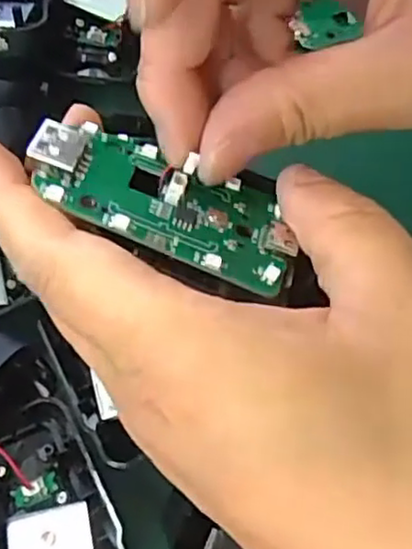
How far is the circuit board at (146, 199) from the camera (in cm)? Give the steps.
Endpoints: (28, 143), (296, 257)
True size ~ 6.7 cm
Apparent size = sqrt((296 - 28)**2 + (257 - 143)**2) = 291 px
Focal length ~ 650 px
Depth = focal length * true size / apparent size = 650 * 6.7 / 291 = 15.0 cm
